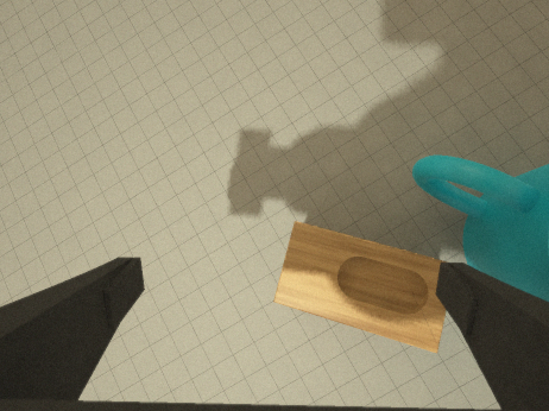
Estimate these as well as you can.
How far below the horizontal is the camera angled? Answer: 79 degrees
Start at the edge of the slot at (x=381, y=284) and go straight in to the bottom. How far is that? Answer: 0.6 cm
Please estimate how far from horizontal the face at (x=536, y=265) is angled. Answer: 90 degrees
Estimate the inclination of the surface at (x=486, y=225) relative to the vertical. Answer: 3 degrees
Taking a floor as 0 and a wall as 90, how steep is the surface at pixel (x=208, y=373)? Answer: 0 degrees
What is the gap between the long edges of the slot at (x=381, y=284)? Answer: 1.8 cm
